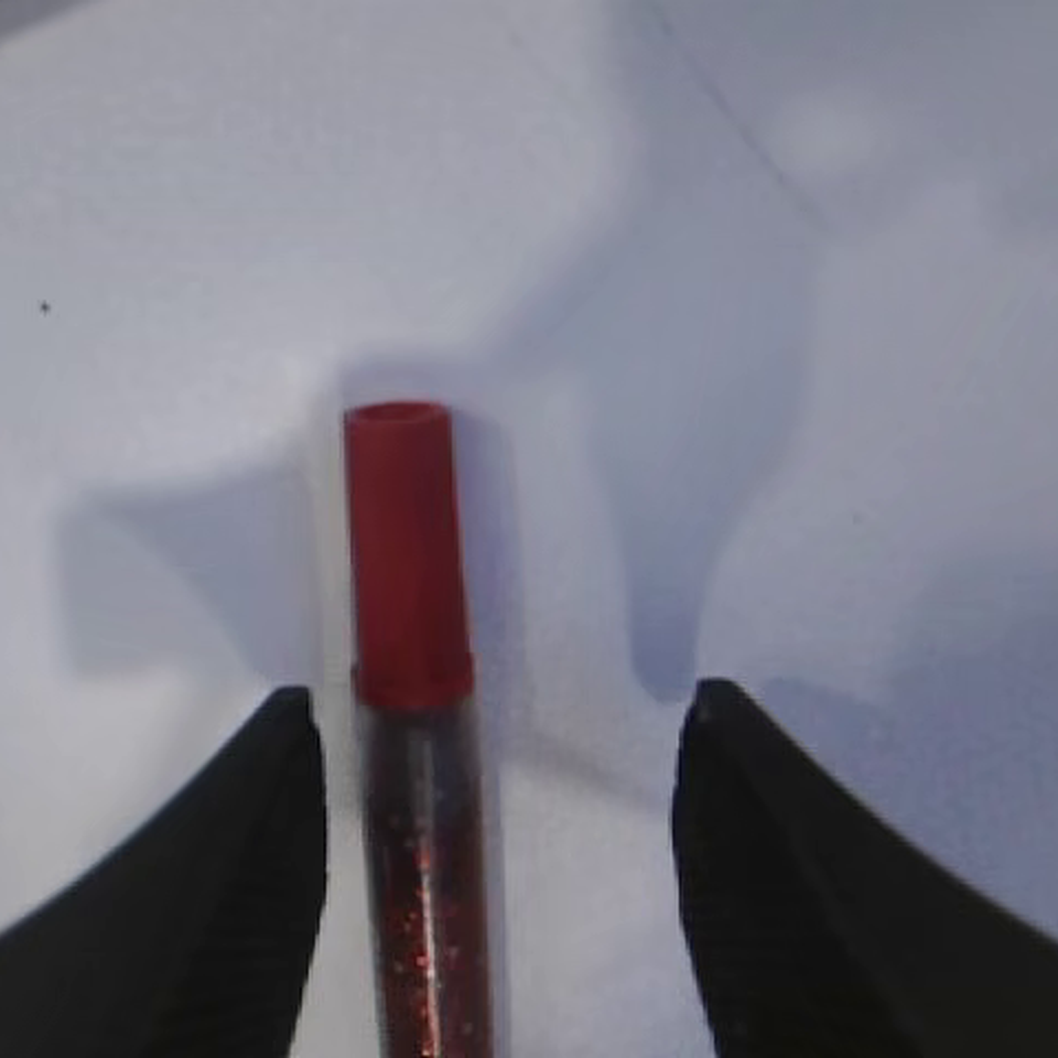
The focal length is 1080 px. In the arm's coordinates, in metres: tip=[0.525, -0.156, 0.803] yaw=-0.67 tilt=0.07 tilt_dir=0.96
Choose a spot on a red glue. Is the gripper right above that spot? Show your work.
Red glue: pixel (406, 574)
Spot straight below the gripper: (494, 692)
Gap right in the image ≈ -0.009 m
Gap up in the image ≈ 0.017 m
Image right, in the arm's axes = (cos(yaw), sin(yaw)) = (cos(-0.67), sin(-0.67)) = (0.784, -0.621)
Image up, in the arm's axes = (-sin(yaw), cos(yaw)) = (0.621, 0.784)
Move = gap right · image right + gap up · image up = -0.009 · (0.784, -0.621) + 0.017 · (0.621, 0.784) = (0.004, 0.019) m
Target = tip + move = (0.525, -0.156) + (0.004, 0.019) = (0.529, -0.137) m
Distance to move = √(0.004² + 0.019²) = 0.019 m
Lined up (within 0.02 m)? 0.019 < 0.02, so yes
